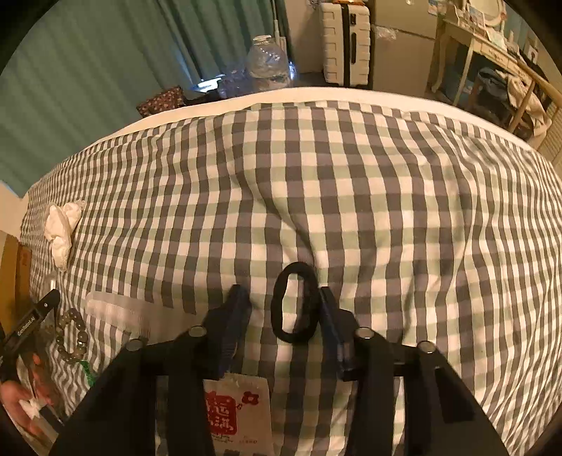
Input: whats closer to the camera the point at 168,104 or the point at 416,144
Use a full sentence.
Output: Of the point at 168,104 and the point at 416,144, the shallower in depth is the point at 416,144.
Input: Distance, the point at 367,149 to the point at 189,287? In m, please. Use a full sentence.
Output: The Euclidean distance from the point at 367,149 to the point at 189,287 measures 0.141 metres.
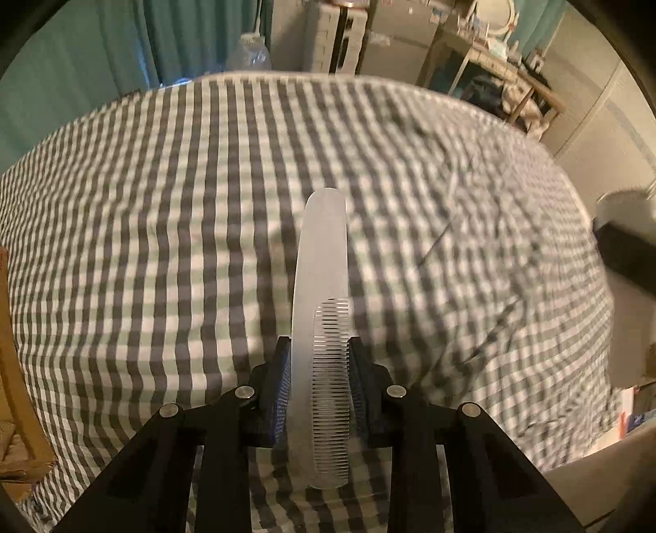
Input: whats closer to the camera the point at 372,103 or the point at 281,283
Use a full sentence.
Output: Of the point at 372,103 and the point at 281,283, the shallower in depth is the point at 281,283.
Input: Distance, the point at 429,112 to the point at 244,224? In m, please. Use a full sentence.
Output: The Euclidean distance from the point at 429,112 to the point at 244,224 measures 0.235 metres.
